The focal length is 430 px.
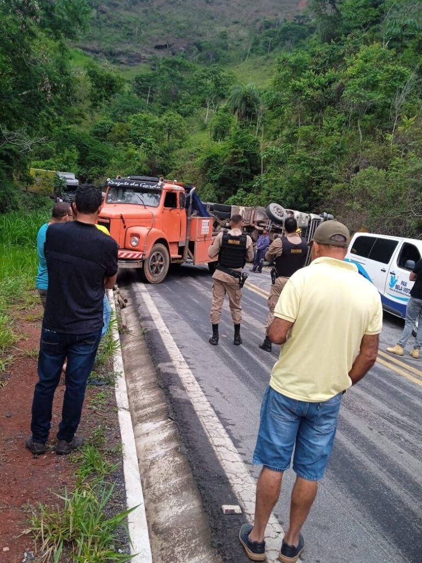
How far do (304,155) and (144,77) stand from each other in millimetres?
56174

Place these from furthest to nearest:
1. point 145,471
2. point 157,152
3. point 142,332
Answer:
1. point 157,152
2. point 142,332
3. point 145,471

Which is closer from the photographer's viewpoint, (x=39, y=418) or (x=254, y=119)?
(x=39, y=418)

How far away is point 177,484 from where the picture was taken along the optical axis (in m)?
3.18

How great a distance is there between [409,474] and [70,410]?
274 cm

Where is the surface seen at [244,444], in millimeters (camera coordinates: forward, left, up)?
(3752, -288, -1410)

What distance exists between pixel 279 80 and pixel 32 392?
1209 inches

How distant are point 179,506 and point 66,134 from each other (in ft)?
66.5

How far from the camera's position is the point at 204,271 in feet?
46.2

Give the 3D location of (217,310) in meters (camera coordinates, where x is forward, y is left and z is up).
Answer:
(6.45, -0.10, -0.43)

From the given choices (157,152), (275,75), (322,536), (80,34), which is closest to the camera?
(322,536)

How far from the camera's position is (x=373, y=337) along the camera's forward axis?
2.38 m

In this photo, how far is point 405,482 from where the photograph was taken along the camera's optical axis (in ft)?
11.2

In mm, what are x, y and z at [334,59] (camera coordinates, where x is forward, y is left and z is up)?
(28078, -8023, 14356)

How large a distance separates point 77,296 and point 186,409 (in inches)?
71.0

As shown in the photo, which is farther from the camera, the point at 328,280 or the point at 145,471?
the point at 145,471

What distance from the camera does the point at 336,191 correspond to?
64.3ft

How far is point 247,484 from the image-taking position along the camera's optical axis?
10.5ft

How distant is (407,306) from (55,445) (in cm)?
605

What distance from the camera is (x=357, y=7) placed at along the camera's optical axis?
105 ft

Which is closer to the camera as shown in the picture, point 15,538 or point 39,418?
point 15,538

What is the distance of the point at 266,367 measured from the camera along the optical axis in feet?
18.7

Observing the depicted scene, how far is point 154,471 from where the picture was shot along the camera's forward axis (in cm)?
337
